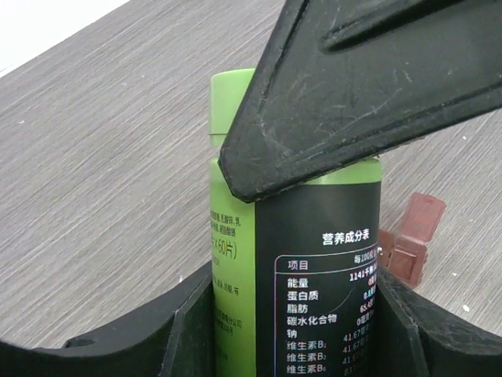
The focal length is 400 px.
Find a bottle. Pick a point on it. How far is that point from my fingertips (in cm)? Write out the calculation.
Where the fingertips would meet: pixel (291, 269), depth ≈ 14.9 cm
Bottle: pixel (293, 240), depth ≈ 9.7 cm
Ahead = object depth - fingertip depth = 9.7 - 14.9 = -5.2 cm
Right of the fingertips ≈ 0.2 cm
Down from the fingertips ≈ -1.3 cm
Total distance = √(ahead² + right² + down²) = √((-5.2)² + 0.2² + (-1.3)²) = 5.4 cm
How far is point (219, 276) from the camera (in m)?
0.109
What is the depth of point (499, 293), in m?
0.332
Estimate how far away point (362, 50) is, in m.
0.079
